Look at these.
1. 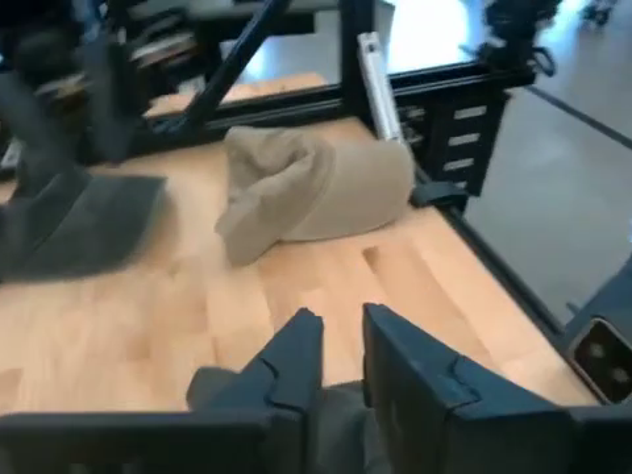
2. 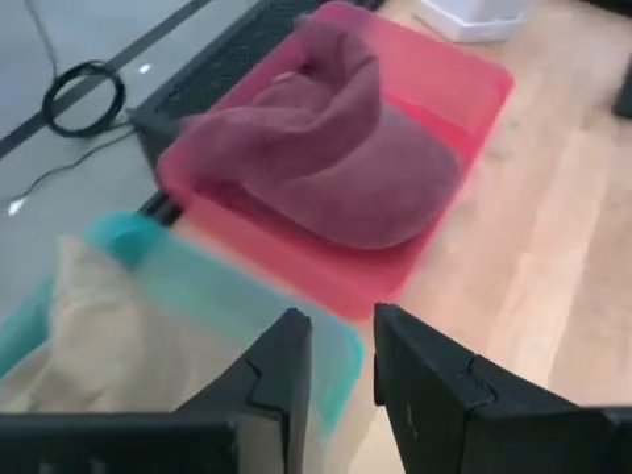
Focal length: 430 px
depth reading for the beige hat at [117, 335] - 22.4cm
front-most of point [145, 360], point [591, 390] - point [145, 360]
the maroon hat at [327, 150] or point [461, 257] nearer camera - the maroon hat at [327, 150]
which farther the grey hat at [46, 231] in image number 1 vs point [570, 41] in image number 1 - point [570, 41] in image number 1
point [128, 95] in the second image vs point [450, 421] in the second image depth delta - 148.5cm
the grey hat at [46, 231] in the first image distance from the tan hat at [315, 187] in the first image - 24.5cm
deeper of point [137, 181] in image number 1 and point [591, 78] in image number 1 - point [591, 78] in image number 1
